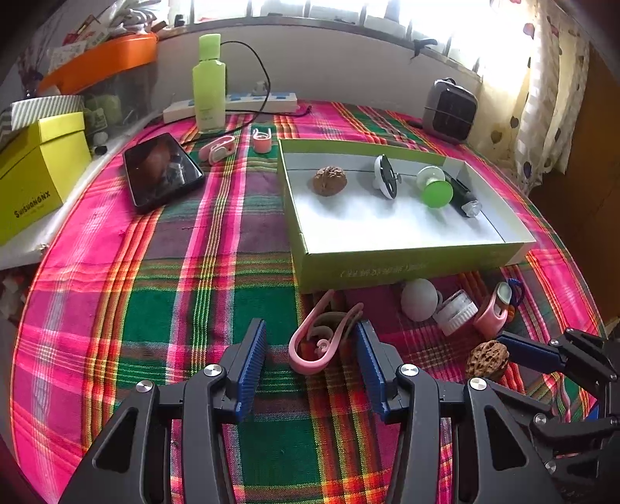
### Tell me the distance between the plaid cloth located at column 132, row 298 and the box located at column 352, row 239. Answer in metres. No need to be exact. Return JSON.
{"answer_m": 0.16}

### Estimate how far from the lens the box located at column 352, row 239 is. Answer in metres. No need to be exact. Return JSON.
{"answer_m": 0.17}

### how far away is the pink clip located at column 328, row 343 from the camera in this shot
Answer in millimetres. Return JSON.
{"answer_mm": 115}

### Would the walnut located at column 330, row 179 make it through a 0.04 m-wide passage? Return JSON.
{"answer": true}

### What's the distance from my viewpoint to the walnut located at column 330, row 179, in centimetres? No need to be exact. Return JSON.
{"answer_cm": 19}

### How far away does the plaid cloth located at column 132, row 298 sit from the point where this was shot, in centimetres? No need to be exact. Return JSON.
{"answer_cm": 12}

